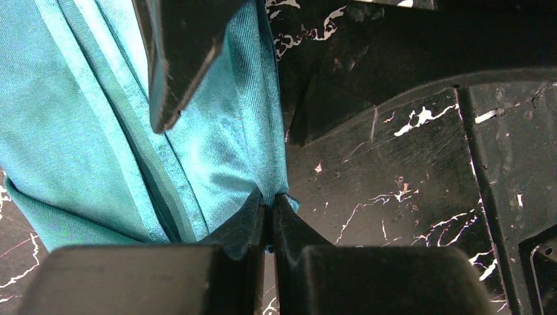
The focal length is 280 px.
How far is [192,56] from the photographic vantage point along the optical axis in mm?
74

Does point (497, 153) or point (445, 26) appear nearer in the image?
point (445, 26)

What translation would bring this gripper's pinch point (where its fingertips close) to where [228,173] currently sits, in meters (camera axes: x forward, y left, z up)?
(0.007, 0.022, 0.010)

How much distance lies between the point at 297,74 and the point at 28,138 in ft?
0.470

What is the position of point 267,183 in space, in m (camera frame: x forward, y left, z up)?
(0.130, 0.003, -0.011)

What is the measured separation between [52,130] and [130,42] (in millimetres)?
60

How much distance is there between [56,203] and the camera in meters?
0.148

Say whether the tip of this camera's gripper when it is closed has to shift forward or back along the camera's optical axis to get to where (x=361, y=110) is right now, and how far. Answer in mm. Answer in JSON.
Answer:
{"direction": "back", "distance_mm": 23}

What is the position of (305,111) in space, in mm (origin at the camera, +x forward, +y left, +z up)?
(159, -18, 27)

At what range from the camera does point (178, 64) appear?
7.6cm

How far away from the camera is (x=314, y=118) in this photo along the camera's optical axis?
0.154 meters

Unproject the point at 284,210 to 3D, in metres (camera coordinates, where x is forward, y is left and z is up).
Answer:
(0.109, -0.004, -0.020)

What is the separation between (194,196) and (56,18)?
0.359ft

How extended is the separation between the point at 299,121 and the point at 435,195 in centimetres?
11.1

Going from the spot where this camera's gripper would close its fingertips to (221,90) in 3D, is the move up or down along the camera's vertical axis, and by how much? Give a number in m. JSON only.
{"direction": "up", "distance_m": 0.054}

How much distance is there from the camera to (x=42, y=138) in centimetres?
14.3

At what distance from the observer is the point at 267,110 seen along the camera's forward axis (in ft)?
0.415

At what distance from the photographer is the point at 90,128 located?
0.146 meters

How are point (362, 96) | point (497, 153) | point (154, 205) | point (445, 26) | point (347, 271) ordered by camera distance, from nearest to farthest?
1. point (347, 271)
2. point (445, 26)
3. point (362, 96)
4. point (154, 205)
5. point (497, 153)

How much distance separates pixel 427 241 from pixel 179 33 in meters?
0.211

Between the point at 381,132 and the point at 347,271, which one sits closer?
the point at 347,271

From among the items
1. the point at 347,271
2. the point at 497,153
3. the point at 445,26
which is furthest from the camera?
the point at 497,153

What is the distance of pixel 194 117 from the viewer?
0.152 metres

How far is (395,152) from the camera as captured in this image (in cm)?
18.1

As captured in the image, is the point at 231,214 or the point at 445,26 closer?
the point at 445,26

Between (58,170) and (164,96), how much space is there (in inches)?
3.90

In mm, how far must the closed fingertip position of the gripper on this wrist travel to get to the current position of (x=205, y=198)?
40
